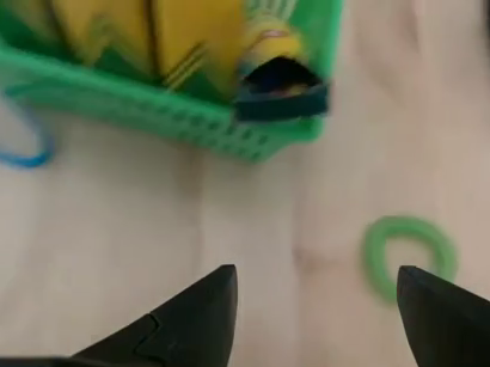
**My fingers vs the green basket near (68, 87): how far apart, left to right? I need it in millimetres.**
Looks like 97 mm to the left.

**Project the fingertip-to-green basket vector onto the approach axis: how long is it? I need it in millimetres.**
Roughly 66 mm ahead of the tips.

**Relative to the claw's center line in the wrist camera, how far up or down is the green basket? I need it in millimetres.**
Roughly 52 mm up.

